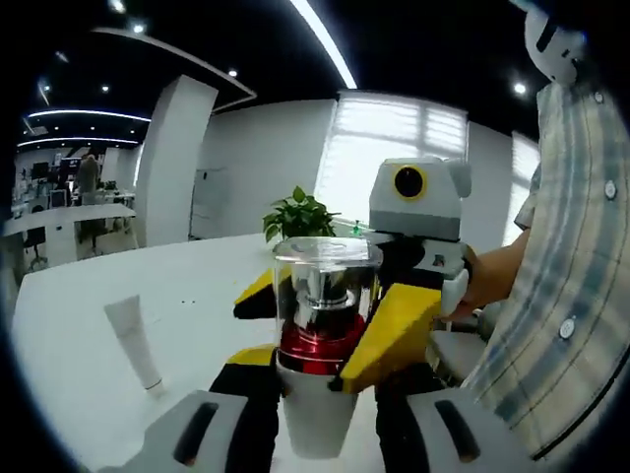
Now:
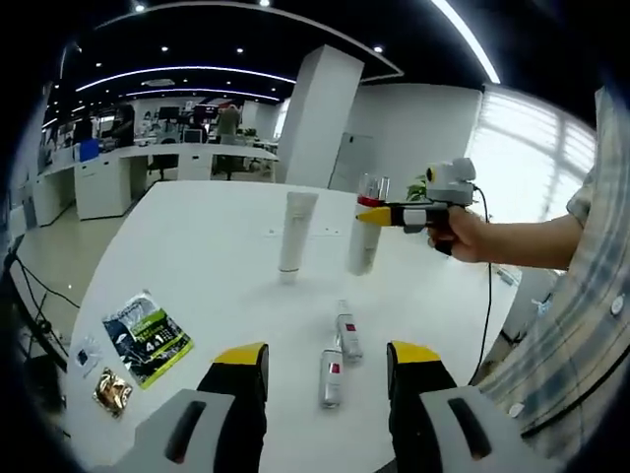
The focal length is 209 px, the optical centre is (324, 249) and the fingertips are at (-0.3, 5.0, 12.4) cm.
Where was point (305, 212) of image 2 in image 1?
[133, 323]
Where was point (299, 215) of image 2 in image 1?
[128, 329]
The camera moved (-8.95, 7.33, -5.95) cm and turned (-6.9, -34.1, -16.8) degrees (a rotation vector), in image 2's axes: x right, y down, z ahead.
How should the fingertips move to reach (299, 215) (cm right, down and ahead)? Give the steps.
Same point in image 1: (128, 329)
Lens distortion: too large to triangulate
Depth by eye ≈ 34.7 cm
Right of the camera ≈ -4.2 cm
Down from the camera ≈ -5.8 cm
From the fingertips = (right, down, depth) - fingertips = (-4.2, -5.8, 34.7) - (-0.3, 5.0, 12.4) = (-3.9, -10.8, 22.3) cm
Would the fingertips close on that exact spot? no
